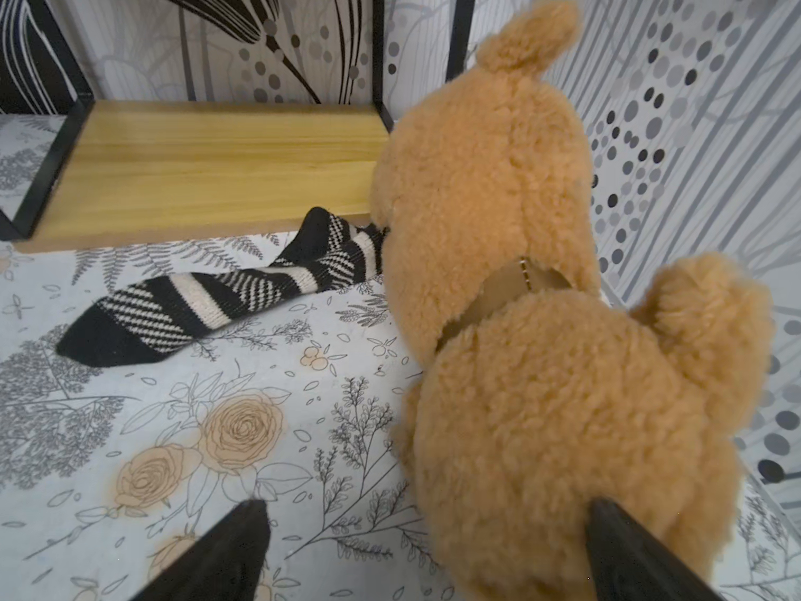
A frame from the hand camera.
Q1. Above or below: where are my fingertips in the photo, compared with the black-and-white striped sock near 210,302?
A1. Below.

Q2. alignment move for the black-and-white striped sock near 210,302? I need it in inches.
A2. 5 inches to the left and 0 inches up.

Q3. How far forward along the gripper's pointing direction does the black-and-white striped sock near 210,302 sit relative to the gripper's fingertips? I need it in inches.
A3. Roughly 5 inches.

